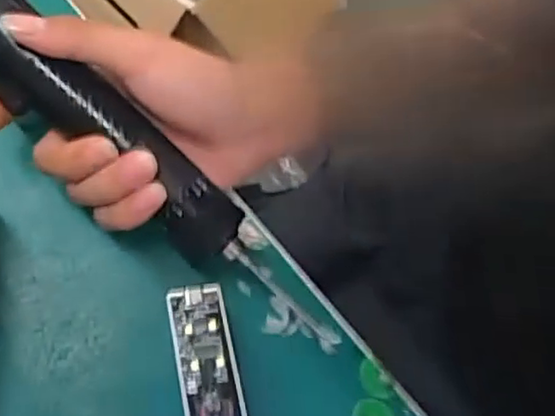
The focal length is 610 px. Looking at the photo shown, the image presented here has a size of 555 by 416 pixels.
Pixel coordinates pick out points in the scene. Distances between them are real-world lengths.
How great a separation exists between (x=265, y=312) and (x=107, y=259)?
8.6 centimetres

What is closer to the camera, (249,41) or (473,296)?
(473,296)

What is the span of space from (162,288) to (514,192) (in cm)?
29.8

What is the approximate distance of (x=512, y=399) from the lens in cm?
44.3

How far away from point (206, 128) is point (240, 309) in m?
0.095

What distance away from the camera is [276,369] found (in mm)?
429

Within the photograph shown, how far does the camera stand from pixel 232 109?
300 millimetres

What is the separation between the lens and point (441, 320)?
0.475 m

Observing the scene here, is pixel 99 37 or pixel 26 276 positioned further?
pixel 26 276

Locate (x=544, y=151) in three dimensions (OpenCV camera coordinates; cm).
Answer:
(18.6, -4.5, 50.9)

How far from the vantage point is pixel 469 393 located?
1.455ft

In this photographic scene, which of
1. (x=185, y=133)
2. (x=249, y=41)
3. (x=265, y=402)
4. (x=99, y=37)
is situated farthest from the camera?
(x=249, y=41)

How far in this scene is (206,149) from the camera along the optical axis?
310 millimetres

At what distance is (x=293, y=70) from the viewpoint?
1.009 ft

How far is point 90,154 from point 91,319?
0.314ft

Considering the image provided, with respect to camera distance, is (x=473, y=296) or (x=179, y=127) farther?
(x=473, y=296)

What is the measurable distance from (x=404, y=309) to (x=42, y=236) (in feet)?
0.884

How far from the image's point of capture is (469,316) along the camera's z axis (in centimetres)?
47.6

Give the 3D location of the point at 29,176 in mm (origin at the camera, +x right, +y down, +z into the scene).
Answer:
(-142, -17, 332)

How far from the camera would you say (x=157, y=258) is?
32.6 centimetres

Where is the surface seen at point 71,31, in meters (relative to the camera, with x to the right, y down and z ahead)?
(-0.095, -0.082, 0.267)

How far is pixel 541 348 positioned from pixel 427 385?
3.06 inches

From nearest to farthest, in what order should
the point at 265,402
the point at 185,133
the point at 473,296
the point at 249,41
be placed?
the point at 185,133 < the point at 265,402 < the point at 473,296 < the point at 249,41
